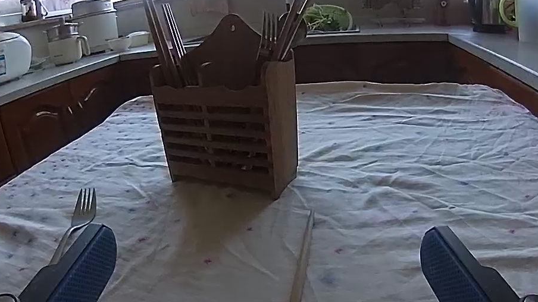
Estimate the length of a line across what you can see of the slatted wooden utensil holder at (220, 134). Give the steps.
Actual span ≈ 15.5 cm
Edge pixels: (161, 135), (296, 127)
Span in the image = √((296 - 161)² + (135 - 127)²) = 135 px
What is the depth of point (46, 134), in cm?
117.4
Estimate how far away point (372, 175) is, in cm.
39.5
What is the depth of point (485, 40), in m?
1.012
